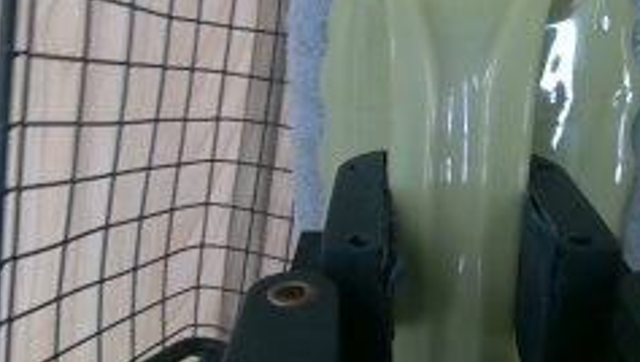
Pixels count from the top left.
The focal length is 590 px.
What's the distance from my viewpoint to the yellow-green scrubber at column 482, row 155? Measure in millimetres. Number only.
86
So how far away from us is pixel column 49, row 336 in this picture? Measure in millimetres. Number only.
231
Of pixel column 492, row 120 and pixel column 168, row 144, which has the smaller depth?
pixel column 492, row 120
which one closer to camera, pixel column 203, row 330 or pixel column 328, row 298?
pixel column 328, row 298
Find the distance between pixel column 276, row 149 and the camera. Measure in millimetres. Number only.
176
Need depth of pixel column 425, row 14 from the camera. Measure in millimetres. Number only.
88
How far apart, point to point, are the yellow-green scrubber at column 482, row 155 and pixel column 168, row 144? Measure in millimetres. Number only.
130
